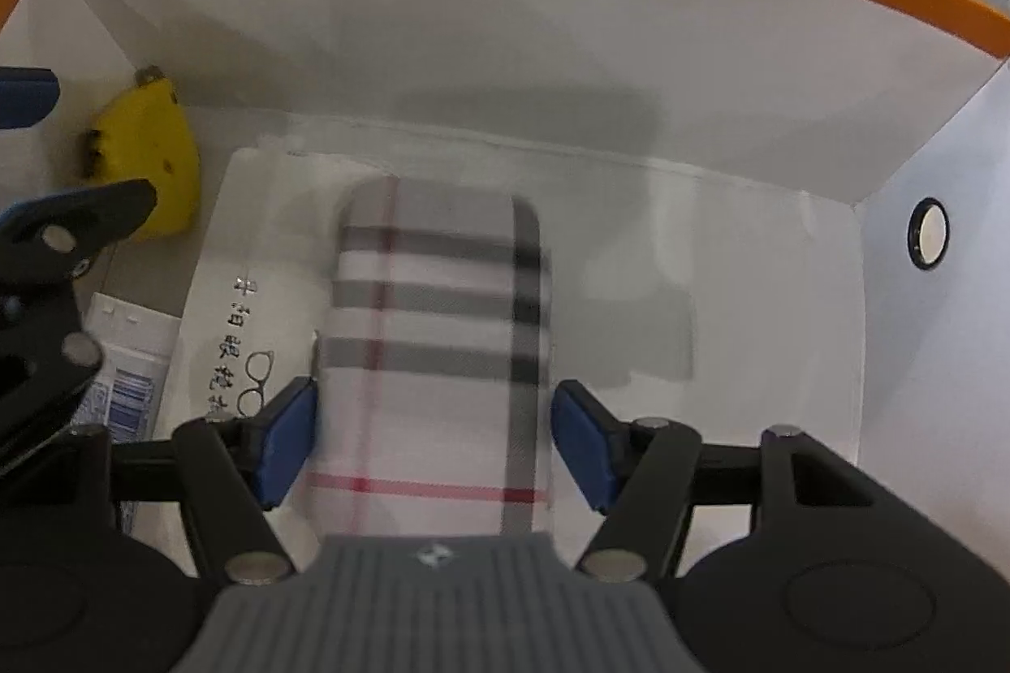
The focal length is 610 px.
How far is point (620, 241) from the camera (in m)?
0.201
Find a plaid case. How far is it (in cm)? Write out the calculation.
Pixel: (440, 343)
Edge pixels: (313, 358), (547, 355)
Apparent span = sqrt((547 - 313)**2 + (358 - 355)**2) = 234 px
True span ~ 5.2 cm
Distance from the camera = focal length * true span / apparent span = 610 * 5.2 / 234 = 13.6 cm
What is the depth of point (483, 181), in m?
0.211
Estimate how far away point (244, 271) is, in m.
0.177
